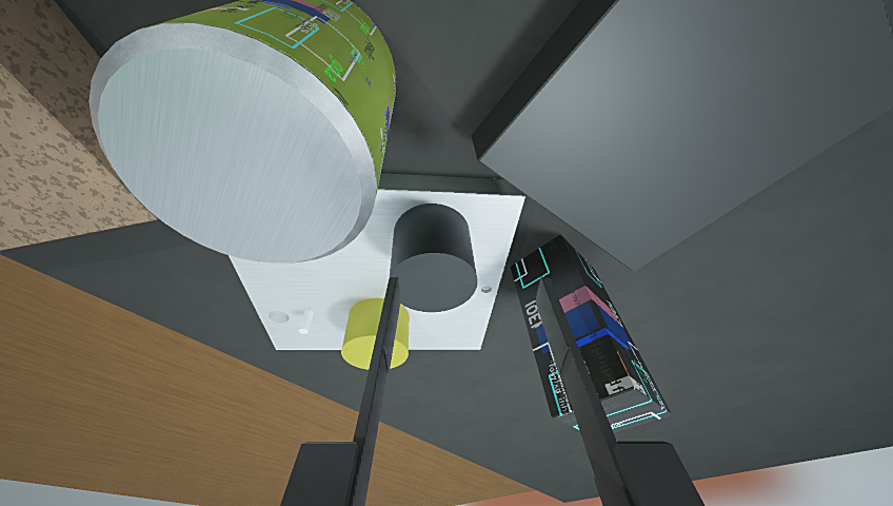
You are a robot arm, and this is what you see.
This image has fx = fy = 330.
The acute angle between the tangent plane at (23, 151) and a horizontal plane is 0 deg.
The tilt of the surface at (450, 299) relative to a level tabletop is 0 deg.
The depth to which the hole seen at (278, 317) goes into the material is 0.5 cm.
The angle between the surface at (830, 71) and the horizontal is 0 deg.
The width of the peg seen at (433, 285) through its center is 5.3 cm.
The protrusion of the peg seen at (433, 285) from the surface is 4.7 cm.
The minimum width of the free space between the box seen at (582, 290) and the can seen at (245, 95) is 15.5 cm.
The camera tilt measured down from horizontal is 47 deg.
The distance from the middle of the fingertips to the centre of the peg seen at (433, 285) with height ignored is 4.5 cm.
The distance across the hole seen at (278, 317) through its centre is 1.7 cm.
